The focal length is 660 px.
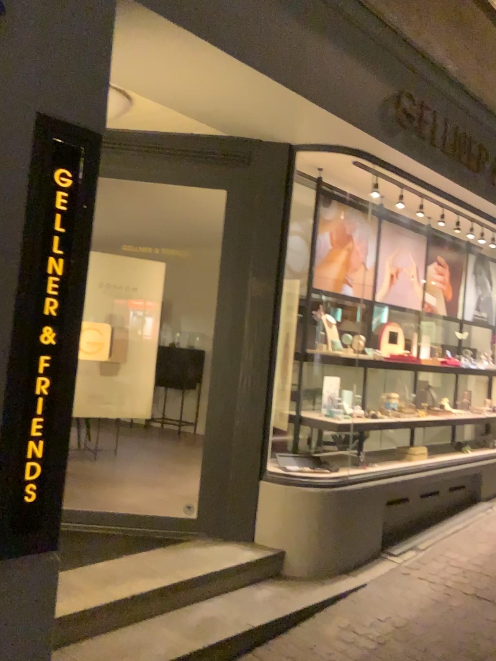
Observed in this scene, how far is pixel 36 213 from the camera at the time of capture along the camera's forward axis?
2.11 m

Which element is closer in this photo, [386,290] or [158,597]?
[158,597]

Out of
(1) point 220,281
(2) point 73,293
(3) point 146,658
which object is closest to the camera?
(2) point 73,293

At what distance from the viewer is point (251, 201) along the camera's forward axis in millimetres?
3894

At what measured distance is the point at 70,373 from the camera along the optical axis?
225 cm

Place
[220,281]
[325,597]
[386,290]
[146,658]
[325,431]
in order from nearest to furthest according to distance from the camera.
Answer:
[146,658] → [325,597] → [220,281] → [325,431] → [386,290]

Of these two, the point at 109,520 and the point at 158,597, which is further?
the point at 109,520

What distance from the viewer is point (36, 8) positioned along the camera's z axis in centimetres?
206

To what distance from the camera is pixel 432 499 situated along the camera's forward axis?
4.81m

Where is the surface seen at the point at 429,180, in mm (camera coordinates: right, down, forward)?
(1195, -993, 4304)

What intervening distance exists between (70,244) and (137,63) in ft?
3.45

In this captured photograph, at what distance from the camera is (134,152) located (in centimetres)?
382

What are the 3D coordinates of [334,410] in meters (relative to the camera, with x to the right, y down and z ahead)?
(0.57, 0.53, 4.41)

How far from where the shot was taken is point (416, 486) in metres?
4.64

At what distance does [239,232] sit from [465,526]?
268cm

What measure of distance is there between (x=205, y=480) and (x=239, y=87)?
217cm

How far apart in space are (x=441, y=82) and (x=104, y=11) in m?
2.67

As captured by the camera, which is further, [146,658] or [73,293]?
[146,658]

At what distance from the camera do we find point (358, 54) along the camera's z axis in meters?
3.47

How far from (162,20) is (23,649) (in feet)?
7.48

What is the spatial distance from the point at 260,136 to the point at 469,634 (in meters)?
2.80

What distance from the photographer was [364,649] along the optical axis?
3059mm

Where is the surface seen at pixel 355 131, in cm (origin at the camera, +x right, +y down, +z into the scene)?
(59, -109, 355)
